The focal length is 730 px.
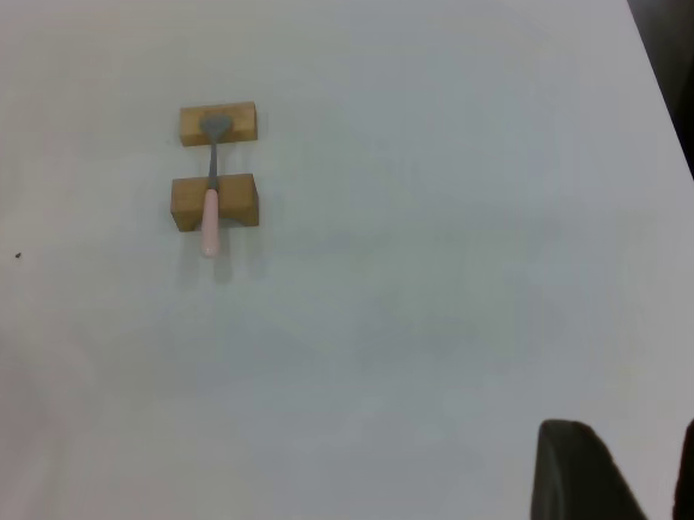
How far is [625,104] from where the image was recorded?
0.630 m

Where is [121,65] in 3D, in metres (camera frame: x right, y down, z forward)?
(-0.203, -0.176, 0.665)

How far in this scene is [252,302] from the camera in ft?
1.750

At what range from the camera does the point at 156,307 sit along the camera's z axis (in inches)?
20.98

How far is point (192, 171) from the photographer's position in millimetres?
599

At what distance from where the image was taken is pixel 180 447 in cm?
47.7

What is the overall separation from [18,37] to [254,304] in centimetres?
37.0

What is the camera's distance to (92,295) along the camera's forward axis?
539 mm

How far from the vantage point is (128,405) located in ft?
1.618

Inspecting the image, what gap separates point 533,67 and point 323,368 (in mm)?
341

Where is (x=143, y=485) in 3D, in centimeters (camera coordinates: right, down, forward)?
(-13.0, 14.4, 46.5)

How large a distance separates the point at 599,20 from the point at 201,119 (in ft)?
1.236

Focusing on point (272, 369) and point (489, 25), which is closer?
point (272, 369)

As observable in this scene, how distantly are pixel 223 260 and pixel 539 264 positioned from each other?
0.781 ft

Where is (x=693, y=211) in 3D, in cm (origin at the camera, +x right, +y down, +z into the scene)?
(26.7, -3.7, 57.0)

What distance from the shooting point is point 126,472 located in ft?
1.540

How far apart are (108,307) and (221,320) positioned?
8.4 cm

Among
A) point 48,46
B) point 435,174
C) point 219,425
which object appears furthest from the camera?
point 48,46

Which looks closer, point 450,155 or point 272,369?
point 272,369

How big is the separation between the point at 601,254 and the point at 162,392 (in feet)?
1.096

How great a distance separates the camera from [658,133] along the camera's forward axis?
612mm

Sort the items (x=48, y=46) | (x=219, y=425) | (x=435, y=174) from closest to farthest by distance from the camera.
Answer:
(x=219, y=425) < (x=435, y=174) < (x=48, y=46)

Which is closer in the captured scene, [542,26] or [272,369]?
[272,369]
